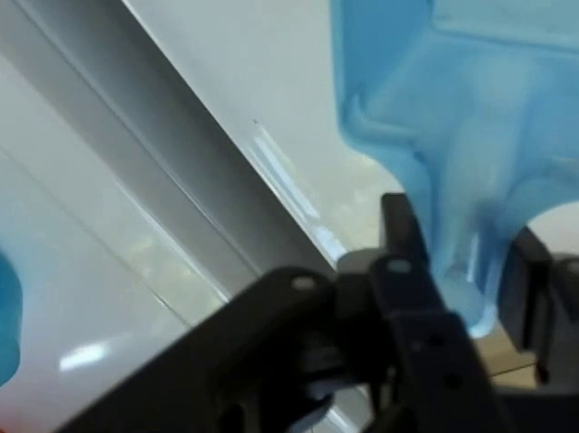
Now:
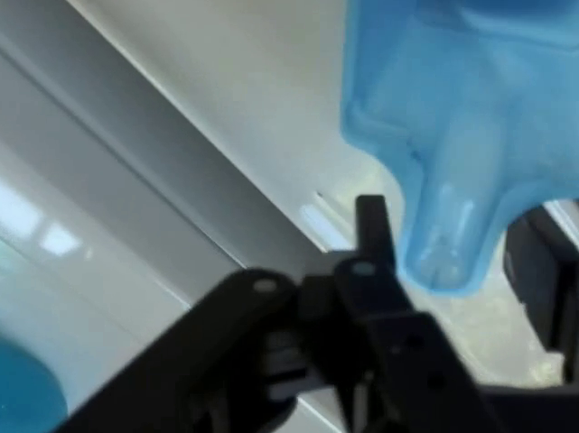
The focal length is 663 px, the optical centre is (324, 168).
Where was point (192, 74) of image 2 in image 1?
[164, 16]
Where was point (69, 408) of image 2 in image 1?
[18, 298]
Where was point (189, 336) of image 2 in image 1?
on the gripper
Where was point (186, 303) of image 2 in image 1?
[133, 200]
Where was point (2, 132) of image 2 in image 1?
[3, 53]
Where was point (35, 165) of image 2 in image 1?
[26, 81]
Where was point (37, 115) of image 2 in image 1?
[26, 44]
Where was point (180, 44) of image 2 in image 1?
out of view
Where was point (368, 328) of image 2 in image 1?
on the gripper
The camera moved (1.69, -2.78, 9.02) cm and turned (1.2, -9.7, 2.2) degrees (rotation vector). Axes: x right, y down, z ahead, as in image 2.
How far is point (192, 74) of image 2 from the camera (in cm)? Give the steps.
Match in image 1: (164, 16)
Lens distortion: small
Corrected for the turn = (164, 16) rotated by (-1.2, 9.7, -2.2) degrees = (274, 38)
Shift in x = 274 - 192 = 82 px
Pixels from centre = 274 - 324 = -50 px
Depth = (focal length · move right - pixels from centre · move ahead) / shift = (663 · 1.69 - (-50) · 9.02) / 82 = (1120.47 - (-451)) / 82 = 1571.47 / 82 = 19.2 cm
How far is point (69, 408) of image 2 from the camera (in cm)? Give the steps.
Match in image 1: (18, 298)
Lens distortion: small
Corrected for the turn = (18, 298) rotated by (-1.2, 9.7, -2.2) degrees = (149, 313)
Shift in y = 313 - 408 = -95 px
Pixels from centre = 313 - 168 = 145 px
Depth = (focal length · move down - pixels from centre · move ahead) / shift = (663 · (-2.78) - 145 · 9.02) / (-95) = (-1843.14 - 1307.9) / (-95) = -3151.04 / (-95) = 33.2 cm
